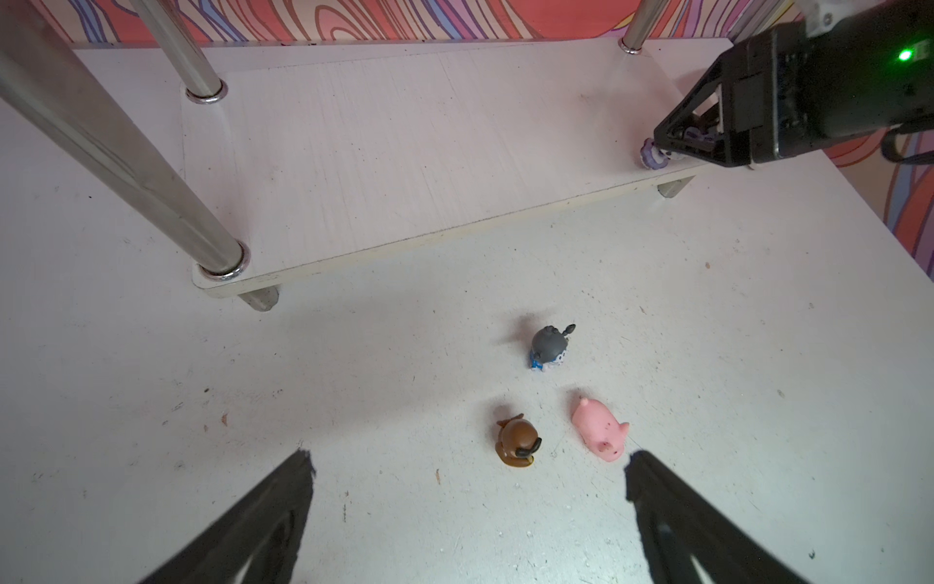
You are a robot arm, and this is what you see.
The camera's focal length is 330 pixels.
Question: If pixels are streamed from the bottom row upward, does the grey-capped figurine located at (549,341) arrive before the pink pig located at (604,434)?
Answer: no

Question: With the camera's rightward direction counted as positive, is the sideways correction the gripper needs to line up with the pink pig located at (604,434) positive or negative?
Answer: positive

Question: Ranking the objects by how close they appear to the image's bottom edge, closest first, does the brown figurine located at (520,441) rank above the grey-capped figurine located at (549,341)?
Answer: yes

